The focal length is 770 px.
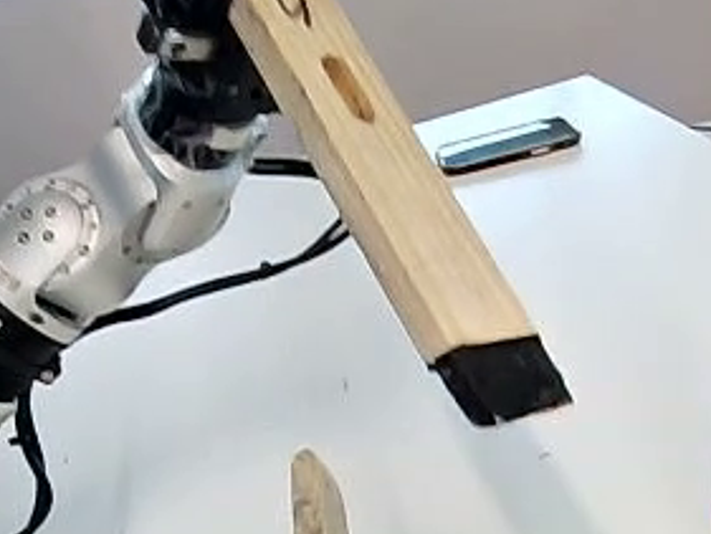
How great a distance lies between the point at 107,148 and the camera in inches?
14.22

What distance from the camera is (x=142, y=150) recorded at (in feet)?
1.141

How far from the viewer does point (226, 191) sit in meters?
0.360

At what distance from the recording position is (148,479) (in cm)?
51.3

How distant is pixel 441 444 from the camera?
486 millimetres

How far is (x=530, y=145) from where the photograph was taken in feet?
2.999

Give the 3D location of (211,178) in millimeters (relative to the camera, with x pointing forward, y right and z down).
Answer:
(351, -64, -38)

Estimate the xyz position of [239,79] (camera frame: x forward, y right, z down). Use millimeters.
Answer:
(316, -46, -72)

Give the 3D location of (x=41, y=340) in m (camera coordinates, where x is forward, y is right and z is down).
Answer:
(0.372, -0.153, 0.036)

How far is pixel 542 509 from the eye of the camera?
413 millimetres

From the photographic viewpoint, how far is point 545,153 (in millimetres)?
897

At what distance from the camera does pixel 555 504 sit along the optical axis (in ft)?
1.363
